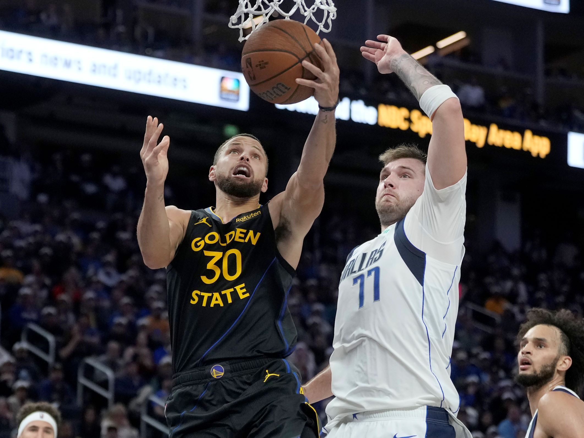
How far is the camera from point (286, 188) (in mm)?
3850

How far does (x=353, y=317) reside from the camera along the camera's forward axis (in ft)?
11.5

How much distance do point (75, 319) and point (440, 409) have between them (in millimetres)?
8091

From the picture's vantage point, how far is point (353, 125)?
16.2 meters

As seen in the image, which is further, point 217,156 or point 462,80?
point 462,80

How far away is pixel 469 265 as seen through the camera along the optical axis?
61.4ft

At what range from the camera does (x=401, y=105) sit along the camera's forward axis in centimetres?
1669

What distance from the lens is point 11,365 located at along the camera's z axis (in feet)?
29.4

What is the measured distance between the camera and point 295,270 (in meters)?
3.76

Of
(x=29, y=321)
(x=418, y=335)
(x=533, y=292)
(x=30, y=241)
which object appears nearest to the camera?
(x=418, y=335)

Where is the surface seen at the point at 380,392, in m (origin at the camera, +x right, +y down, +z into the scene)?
(0.36, 0.71, 3.31)

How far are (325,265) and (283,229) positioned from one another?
39.0 feet

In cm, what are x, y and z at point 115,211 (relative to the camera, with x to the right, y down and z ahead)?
(-330, -15, 1523)

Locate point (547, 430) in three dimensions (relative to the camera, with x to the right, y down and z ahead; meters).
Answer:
(1.35, 1.12, 4.29)

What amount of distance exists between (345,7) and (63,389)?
43.4 feet

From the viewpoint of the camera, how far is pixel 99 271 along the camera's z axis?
39.9 feet

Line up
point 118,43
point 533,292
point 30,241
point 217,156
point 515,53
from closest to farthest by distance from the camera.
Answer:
point 217,156
point 30,241
point 118,43
point 533,292
point 515,53

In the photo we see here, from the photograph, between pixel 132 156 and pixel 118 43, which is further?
pixel 132 156

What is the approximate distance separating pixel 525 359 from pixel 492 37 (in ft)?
61.0

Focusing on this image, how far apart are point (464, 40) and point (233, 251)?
19553 millimetres

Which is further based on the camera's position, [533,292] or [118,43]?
[533,292]

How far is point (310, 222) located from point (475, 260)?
56.3ft

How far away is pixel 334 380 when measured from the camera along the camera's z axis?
353 centimetres
